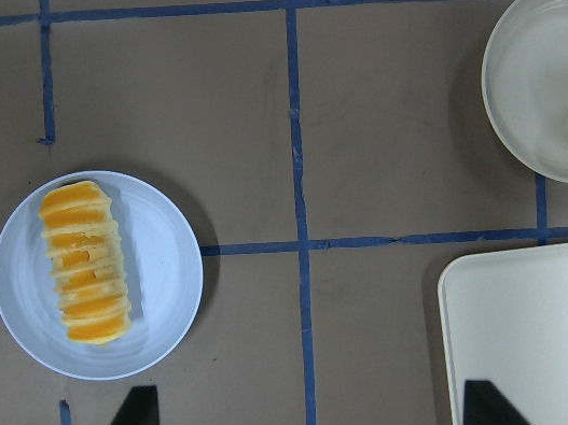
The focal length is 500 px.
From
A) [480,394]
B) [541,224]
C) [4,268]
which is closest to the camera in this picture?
[480,394]

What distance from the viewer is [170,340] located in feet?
1.585

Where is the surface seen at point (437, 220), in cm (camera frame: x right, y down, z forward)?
(15.2, 0.7, 50.1)

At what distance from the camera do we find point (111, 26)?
0.491 meters

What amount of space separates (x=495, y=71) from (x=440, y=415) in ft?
1.128

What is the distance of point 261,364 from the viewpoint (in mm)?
501

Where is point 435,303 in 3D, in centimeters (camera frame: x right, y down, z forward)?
(15.1, 9.1, 50.3)

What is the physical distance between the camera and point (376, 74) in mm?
497

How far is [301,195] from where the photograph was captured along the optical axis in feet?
1.635

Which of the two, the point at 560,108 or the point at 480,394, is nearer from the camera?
the point at 480,394

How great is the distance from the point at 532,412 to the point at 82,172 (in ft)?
1.643

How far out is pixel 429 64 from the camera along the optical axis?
1.635 feet

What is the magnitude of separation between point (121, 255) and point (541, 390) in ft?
1.426

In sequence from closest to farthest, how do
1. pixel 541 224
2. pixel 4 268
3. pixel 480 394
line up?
1. pixel 480 394
2. pixel 4 268
3. pixel 541 224

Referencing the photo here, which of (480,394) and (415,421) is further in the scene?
(415,421)

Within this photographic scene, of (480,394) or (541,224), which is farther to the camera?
(541,224)

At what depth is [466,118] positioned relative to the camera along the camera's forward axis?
0.500m

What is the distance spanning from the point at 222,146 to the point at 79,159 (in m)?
0.143

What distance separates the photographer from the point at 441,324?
0.502 metres

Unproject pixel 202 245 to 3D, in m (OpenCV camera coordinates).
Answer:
(-0.082, 0.033, 0.498)

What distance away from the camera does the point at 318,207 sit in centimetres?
49.9

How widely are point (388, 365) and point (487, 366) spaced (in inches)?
3.86

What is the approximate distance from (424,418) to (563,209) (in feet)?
0.820
